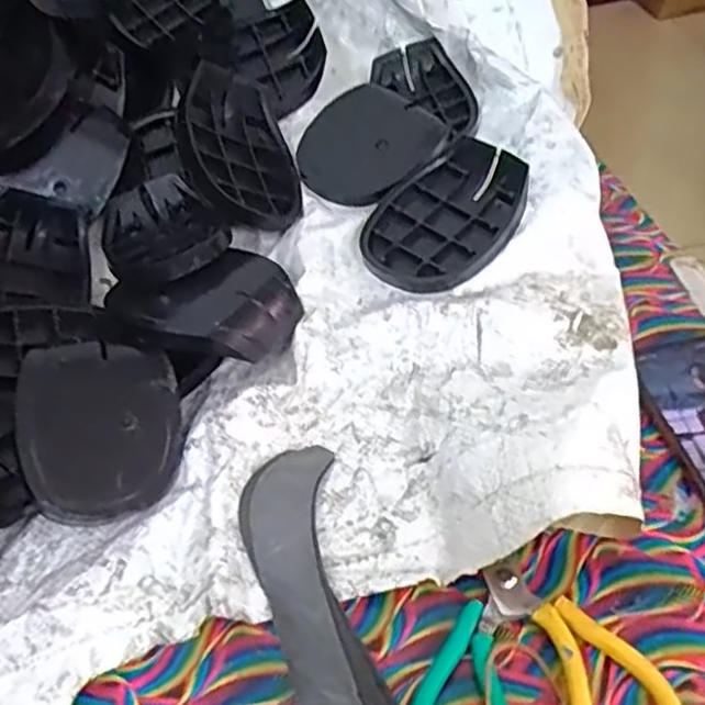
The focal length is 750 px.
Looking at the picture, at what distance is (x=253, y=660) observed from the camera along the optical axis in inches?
14.91

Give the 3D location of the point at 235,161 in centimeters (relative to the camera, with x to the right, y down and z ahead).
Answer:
(-8.9, -14.5, 57.0)

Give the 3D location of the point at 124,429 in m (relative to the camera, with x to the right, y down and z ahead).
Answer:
(-0.133, 0.045, 0.437)

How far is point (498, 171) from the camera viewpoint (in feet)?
1.808

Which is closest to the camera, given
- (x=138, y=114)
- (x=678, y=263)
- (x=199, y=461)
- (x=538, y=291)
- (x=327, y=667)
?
(x=327, y=667)

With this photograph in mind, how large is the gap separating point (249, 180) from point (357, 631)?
33.6 centimetres

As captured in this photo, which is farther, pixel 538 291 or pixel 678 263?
pixel 678 263

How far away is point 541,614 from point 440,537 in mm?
66

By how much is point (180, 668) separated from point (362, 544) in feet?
0.373

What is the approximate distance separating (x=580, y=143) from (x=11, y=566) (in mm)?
495

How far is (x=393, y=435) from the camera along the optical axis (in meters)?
0.465

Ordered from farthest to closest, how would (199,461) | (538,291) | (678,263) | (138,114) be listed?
(138,114)
(678,263)
(538,291)
(199,461)

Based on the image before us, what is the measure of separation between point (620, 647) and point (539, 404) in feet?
0.441

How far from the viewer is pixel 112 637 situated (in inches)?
14.99

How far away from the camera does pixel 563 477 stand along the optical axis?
1.235ft

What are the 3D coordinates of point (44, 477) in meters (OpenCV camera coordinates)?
(-0.168, 0.068, 0.407)

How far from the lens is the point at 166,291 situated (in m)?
0.499

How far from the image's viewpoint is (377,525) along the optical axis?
424 mm

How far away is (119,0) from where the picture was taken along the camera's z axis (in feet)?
2.084

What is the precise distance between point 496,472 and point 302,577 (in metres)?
0.116

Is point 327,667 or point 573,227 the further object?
point 573,227

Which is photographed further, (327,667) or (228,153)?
(228,153)

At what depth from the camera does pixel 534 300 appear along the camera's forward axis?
49.5 centimetres
